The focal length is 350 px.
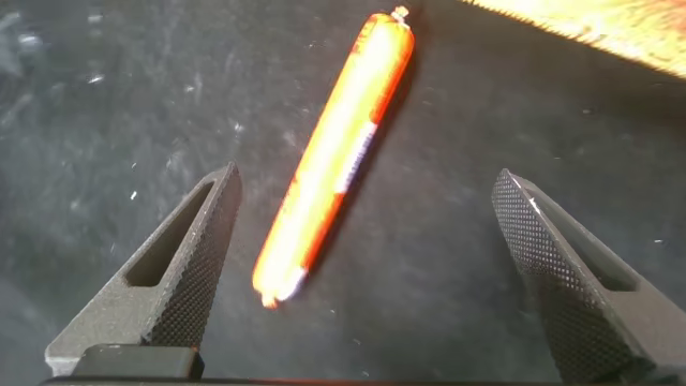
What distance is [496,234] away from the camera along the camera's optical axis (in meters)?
0.196

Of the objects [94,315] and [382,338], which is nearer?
[94,315]

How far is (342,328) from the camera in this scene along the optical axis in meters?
0.222

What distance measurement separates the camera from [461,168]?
0.193 m

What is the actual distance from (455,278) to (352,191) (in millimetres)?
79

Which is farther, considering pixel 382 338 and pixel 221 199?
pixel 382 338

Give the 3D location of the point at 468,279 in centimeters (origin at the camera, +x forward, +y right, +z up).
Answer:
(20.2, 7.5, -4.8)

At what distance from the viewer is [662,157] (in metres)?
0.175

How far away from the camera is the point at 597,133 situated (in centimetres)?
17.8

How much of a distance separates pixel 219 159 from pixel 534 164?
0.181 meters

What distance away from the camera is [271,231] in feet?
0.714

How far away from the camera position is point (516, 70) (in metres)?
0.180

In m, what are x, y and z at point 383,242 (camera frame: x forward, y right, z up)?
(0.207, 0.025, -0.028)

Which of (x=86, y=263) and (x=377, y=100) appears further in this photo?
(x=86, y=263)

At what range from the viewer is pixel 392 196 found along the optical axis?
0.202m

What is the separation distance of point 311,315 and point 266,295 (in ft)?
0.115

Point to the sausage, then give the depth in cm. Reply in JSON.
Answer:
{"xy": [332, 161], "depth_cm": 17.9}

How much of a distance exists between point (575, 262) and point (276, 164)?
161mm
